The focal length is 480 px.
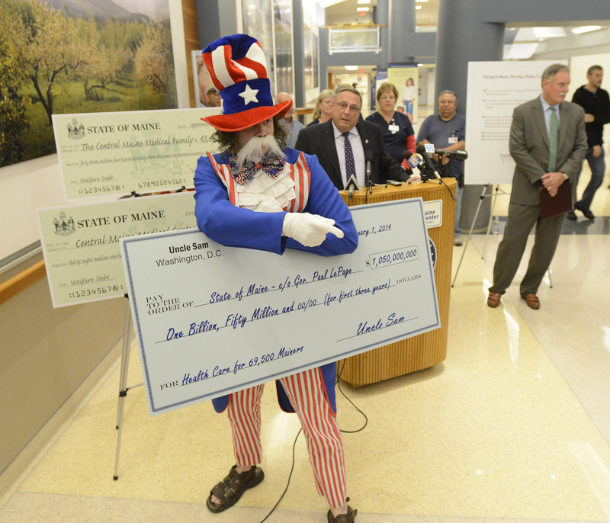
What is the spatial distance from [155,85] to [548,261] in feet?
11.3

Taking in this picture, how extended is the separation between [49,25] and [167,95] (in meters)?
1.80

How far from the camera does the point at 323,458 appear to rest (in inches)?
70.9

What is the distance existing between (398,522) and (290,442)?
69 centimetres

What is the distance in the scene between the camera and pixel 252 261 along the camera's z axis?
1.53 meters

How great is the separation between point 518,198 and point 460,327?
1.08 meters

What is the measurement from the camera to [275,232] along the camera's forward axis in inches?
54.1

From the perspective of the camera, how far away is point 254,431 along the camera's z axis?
2.02 metres

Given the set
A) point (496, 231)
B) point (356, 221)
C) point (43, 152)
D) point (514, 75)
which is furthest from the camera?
point (496, 231)

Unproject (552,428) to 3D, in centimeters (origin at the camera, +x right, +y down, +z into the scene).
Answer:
(126, 85, 247)

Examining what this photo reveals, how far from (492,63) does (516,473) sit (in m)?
3.27

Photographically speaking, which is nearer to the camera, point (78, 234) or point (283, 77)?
point (78, 234)

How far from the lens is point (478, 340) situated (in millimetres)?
3396

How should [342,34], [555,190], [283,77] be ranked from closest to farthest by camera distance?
1. [555,190]
2. [283,77]
3. [342,34]

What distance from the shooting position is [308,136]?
3234 mm

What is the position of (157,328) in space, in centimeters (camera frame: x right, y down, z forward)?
(-45, 20, 146)

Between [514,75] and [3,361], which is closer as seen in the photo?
[3,361]

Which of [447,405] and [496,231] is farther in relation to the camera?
[496,231]

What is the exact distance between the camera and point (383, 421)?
8.50ft

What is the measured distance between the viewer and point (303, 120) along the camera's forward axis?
13.3 meters

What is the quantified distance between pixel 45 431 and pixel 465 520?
6.76 ft

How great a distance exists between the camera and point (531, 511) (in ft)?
6.47

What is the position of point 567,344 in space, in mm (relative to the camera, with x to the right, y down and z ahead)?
(1780, 566, 3283)
